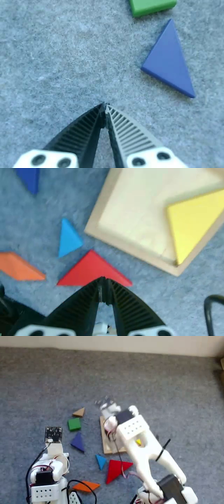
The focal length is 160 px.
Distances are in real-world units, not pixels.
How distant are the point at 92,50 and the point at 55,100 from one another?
5.2cm

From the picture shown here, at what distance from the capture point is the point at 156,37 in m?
0.132

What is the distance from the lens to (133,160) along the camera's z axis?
0.071 metres

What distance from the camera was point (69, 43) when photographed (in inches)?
5.35

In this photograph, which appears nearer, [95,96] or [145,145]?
[145,145]

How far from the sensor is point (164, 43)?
0.122 metres

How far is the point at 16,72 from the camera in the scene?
5.39 inches

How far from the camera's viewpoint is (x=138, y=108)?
129 millimetres

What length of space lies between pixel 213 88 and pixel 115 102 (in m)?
0.079

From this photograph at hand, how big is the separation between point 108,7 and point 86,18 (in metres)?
0.021

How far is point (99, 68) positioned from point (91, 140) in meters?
0.061

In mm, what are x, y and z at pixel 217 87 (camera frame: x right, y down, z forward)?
(85, 2, 127)

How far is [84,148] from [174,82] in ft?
0.262

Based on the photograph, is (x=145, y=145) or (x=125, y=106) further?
(x=125, y=106)

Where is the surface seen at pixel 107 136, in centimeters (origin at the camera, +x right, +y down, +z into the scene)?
(-0.4, 4.3, 12.8)

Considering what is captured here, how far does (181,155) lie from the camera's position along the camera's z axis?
0.125m

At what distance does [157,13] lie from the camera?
0.438ft

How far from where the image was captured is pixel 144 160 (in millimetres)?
70

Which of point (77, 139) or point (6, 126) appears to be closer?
point (77, 139)

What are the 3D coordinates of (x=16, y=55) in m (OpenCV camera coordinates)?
(-0.084, -0.025, 0.138)

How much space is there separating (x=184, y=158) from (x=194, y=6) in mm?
124
